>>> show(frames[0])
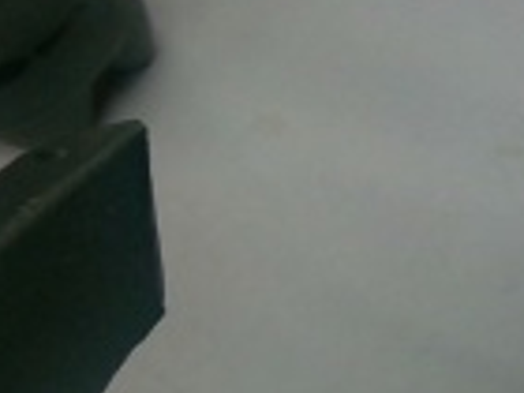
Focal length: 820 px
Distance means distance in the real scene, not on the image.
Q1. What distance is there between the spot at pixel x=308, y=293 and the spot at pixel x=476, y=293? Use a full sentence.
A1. The direct distance between the spot at pixel x=308, y=293 and the spot at pixel x=476, y=293 works out to 1.4 inches.

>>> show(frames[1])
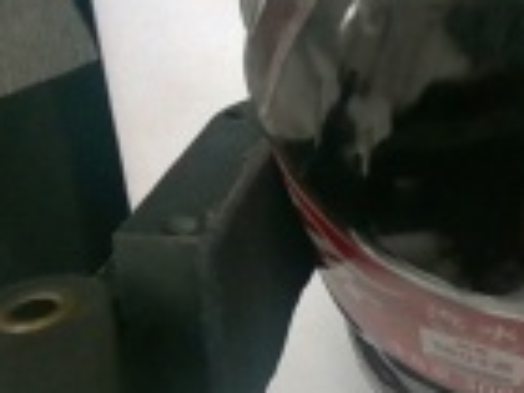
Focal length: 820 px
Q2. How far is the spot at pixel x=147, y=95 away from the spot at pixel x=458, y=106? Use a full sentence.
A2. The Euclidean distance from the spot at pixel x=147, y=95 to the spot at pixel x=458, y=106 measures 7.1 inches.

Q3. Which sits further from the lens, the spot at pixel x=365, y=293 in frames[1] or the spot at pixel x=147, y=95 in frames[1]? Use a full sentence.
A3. Of the pair the spot at pixel x=147, y=95 in frames[1] and the spot at pixel x=365, y=293 in frames[1], the one farther out is the spot at pixel x=147, y=95 in frames[1].

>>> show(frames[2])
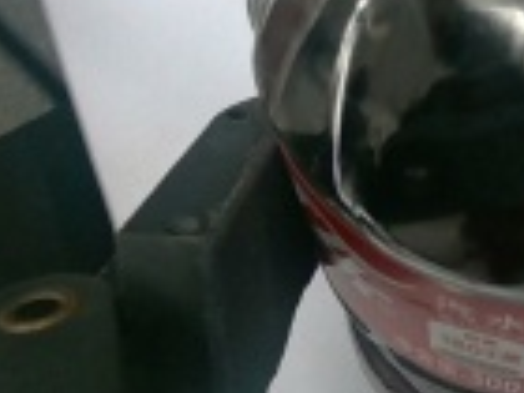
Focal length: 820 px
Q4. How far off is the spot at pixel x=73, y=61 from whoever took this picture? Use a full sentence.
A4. The distance between the lens and the spot at pixel x=73, y=61 is 10.2 inches.

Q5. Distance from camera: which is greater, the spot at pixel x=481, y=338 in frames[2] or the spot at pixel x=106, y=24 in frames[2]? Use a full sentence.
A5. Comparing the spot at pixel x=481, y=338 in frames[2] with the spot at pixel x=106, y=24 in frames[2], the object at greater depth is the spot at pixel x=106, y=24 in frames[2].

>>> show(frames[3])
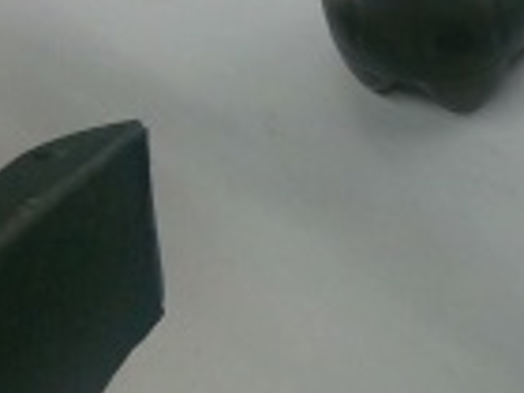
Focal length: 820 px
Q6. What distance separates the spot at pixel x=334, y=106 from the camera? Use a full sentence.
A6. The spot at pixel x=334, y=106 appears at a camera distance of 9.4 inches.

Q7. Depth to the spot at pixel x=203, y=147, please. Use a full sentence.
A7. The spot at pixel x=203, y=147 lies at roughly 9.6 inches from the camera.

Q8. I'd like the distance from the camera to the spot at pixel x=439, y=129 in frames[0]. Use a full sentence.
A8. The spot at pixel x=439, y=129 in frames[0] appears at a camera distance of 7.4 inches.

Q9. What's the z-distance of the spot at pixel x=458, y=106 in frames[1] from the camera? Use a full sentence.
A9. The camera is separated from the spot at pixel x=458, y=106 in frames[1] by 2.7 inches.

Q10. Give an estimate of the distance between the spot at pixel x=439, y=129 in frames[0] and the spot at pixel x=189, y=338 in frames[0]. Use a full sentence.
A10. The actual distance between the spot at pixel x=439, y=129 in frames[0] and the spot at pixel x=189, y=338 in frames[0] is close to 2.8 inches.

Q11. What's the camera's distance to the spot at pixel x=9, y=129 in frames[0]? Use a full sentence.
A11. The distance from the camera to the spot at pixel x=9, y=129 in frames[0] is 8.2 inches.

